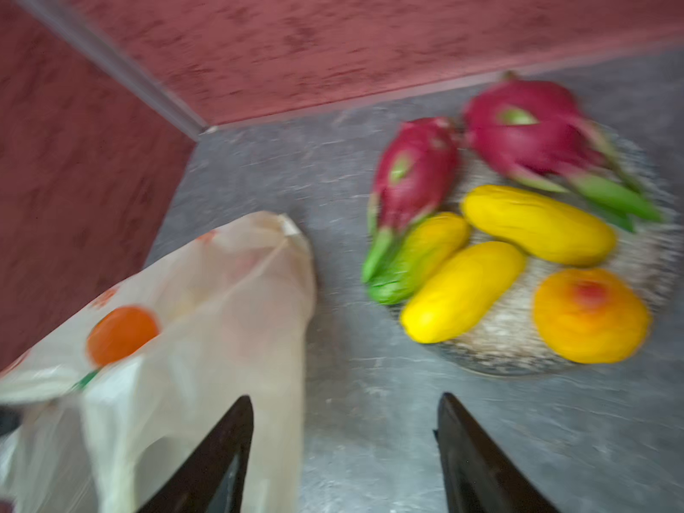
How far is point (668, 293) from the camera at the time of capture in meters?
0.240

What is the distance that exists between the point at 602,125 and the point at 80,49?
869 mm

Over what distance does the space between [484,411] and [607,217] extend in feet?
0.658

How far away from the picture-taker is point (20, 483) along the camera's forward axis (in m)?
0.265

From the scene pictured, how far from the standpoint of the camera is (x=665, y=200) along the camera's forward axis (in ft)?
0.813

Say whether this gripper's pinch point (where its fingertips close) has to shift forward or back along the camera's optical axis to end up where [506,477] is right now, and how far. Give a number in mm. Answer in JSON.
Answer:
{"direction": "back", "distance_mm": 29}

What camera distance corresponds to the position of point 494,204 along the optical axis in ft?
0.893

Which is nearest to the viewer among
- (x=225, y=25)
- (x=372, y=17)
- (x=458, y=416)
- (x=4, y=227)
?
(x=458, y=416)

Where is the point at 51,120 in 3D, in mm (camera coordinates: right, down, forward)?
(-551, -240, 535)

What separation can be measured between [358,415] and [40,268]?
0.649 metres

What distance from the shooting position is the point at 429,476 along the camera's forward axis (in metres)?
0.277

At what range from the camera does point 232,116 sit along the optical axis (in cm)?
67.3

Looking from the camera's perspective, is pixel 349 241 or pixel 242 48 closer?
pixel 349 241

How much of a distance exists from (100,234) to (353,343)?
2.018ft

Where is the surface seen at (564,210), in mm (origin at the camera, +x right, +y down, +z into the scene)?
(192, -37, 250)

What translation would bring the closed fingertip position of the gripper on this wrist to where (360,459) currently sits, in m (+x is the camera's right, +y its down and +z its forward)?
(0.019, 0.152, 0.213)

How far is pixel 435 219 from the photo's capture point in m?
0.308

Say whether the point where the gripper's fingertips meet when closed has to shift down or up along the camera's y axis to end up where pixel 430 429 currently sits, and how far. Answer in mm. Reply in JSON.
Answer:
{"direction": "down", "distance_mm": 111}

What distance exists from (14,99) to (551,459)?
0.887 metres

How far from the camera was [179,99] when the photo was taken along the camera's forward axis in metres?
0.670

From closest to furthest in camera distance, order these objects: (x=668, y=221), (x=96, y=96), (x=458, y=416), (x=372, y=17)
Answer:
(x=458, y=416)
(x=668, y=221)
(x=372, y=17)
(x=96, y=96)

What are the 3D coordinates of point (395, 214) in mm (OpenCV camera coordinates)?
(58, -43, 316)

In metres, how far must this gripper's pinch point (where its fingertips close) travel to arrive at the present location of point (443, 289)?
0.193

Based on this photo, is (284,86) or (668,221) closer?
(668,221)

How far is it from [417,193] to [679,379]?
0.800 feet

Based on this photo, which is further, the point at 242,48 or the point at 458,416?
the point at 242,48

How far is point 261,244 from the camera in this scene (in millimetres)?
384
